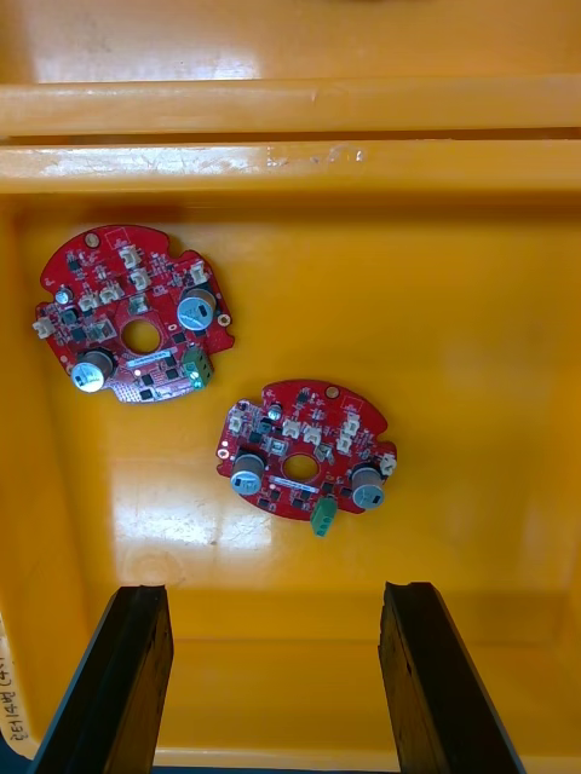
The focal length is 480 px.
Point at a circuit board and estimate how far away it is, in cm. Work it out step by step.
Location: (93, 286)
Edge pixels: (51, 301), (225, 328)
Size in the image = √((225 - 51)² + (328 - 301)²) = 176 px
Real size ≈ 8.4 cm
Depth = focal length · real size / size in the image = 480 · 8.4 / 176 = 22.9 cm
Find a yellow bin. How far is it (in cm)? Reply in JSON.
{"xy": [416, 213], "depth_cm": 21.9}
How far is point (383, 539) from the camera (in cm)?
28.1
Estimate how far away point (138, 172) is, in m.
0.158
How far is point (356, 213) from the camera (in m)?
0.220
